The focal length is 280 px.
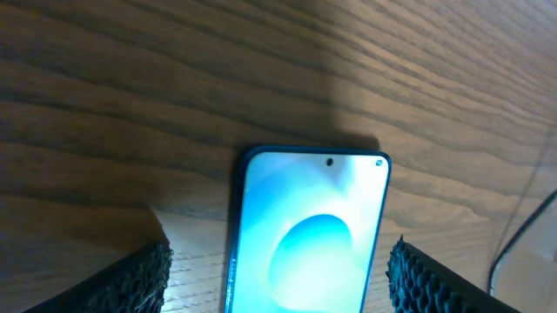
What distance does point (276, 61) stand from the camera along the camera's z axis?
103 mm

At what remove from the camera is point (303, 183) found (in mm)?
112

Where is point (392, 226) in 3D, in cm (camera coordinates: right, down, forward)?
(6.4, 4.0, 16.0)

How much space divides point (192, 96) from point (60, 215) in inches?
2.02

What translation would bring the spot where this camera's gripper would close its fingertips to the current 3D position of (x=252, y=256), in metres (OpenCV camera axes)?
(-0.010, 0.005, 0.014)

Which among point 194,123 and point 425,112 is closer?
point 194,123

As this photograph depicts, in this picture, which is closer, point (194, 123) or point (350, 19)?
point (194, 123)

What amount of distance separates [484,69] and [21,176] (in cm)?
22.7

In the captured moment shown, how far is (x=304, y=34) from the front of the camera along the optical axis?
0.11 metres

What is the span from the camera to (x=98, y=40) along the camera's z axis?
7.6 centimetres

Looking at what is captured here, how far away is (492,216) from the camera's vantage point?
0.734 ft

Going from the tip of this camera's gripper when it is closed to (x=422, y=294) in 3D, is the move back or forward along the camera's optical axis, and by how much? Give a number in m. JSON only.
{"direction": "back", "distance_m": 0.020}

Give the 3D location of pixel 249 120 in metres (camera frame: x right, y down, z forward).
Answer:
(-0.011, -0.013, 0.103)

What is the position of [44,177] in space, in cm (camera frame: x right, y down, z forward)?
(-6.4, 0.6, 7.6)

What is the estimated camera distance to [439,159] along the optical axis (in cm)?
16.9

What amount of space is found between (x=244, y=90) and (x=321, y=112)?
0.04 metres

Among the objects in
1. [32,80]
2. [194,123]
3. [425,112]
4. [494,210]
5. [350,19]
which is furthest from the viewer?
[494,210]

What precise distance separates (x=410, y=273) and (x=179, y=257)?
7.6cm

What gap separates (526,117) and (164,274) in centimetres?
27.0

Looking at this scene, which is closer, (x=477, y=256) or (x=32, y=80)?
(x=32, y=80)

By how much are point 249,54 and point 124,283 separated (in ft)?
0.26

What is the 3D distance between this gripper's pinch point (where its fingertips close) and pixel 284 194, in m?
0.02

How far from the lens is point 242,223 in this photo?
0.10 meters

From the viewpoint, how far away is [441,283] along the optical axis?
0.217ft

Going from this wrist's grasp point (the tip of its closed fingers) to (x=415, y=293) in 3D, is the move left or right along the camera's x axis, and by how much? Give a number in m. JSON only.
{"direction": "right", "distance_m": 0.039}

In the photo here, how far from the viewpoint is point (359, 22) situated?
0.388ft

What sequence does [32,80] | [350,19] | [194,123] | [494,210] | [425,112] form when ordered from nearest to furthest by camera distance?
[32,80] < [194,123] < [350,19] < [425,112] < [494,210]
